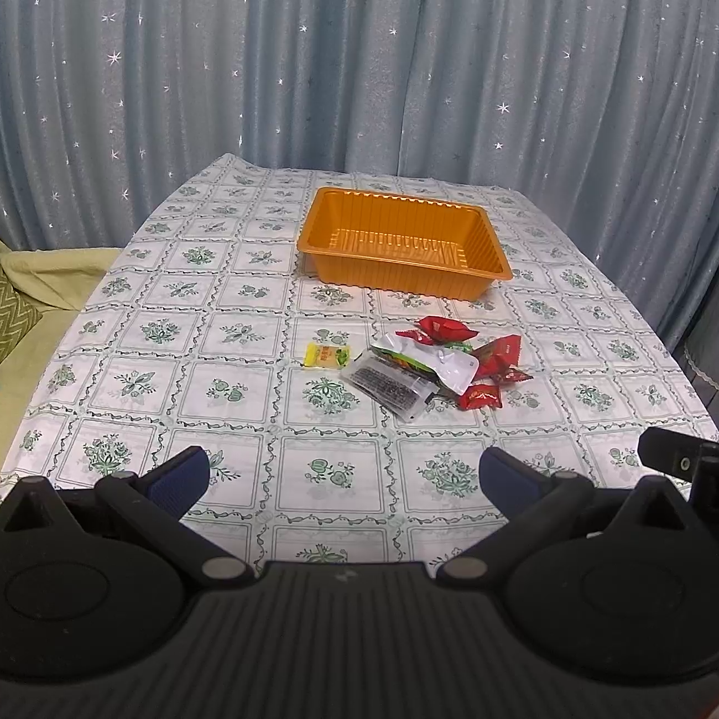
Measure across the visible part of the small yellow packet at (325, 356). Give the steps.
Actual size ≈ 4.7 cm
Endpoints: (304, 354), (349, 359)
Size in pixels = sqrt((349 - 304)^2 + (359 - 354)^2) = 45 px
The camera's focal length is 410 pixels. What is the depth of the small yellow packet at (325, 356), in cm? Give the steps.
Distance = focal length * actual size / size in pixels = 410 * 4.7 / 45 = 42.8 cm
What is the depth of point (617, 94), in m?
0.777
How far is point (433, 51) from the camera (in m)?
0.743
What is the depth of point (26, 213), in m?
0.950
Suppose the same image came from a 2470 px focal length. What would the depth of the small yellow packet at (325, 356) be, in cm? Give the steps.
Distance = focal length * actual size / size in pixels = 2470 * 4.7 / 45 = 258.0 cm
